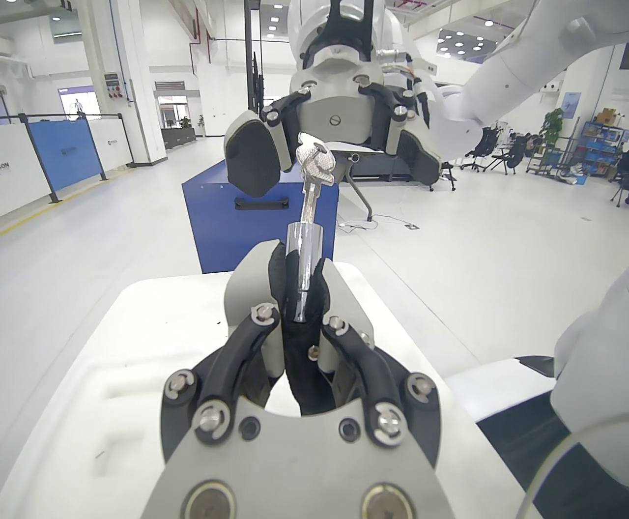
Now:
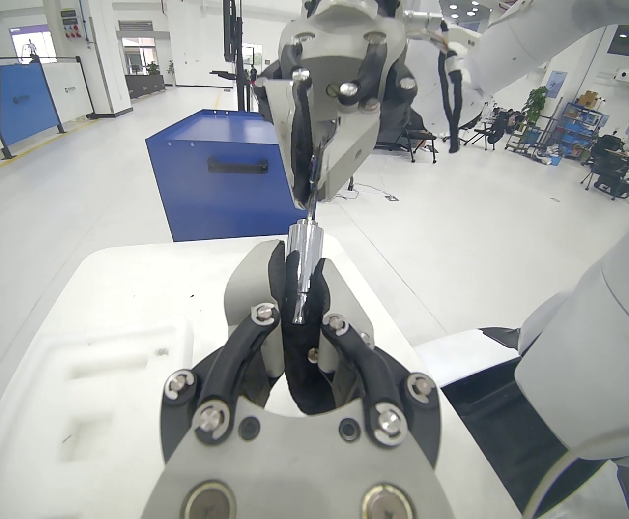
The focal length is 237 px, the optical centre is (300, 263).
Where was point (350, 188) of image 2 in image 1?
[369, 219]
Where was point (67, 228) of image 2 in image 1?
[105, 264]
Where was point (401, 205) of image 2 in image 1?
[421, 233]
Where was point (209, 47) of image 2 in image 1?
[234, 101]
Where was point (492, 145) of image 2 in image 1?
[512, 169]
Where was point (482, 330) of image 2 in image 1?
[519, 359]
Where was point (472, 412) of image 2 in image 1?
[513, 449]
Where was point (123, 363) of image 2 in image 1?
[155, 384]
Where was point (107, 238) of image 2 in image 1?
[141, 273]
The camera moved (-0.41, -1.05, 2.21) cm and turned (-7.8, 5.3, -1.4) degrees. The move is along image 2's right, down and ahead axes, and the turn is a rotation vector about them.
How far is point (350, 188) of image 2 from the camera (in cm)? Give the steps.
In image 1: (369, 219)
Lens distortion: small
Without the rotation = (369, 219) rotated by (7.8, -5.3, 1.4) degrees = (349, 187)
Shift in x = 349 − 350 = -1 px, too small to triangulate
Estimated depth ≈ 264.3 cm
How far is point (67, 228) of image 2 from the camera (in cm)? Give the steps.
In image 1: (105, 264)
Lens distortion: too large to triangulate
Estimated depth ≈ 159.1 cm
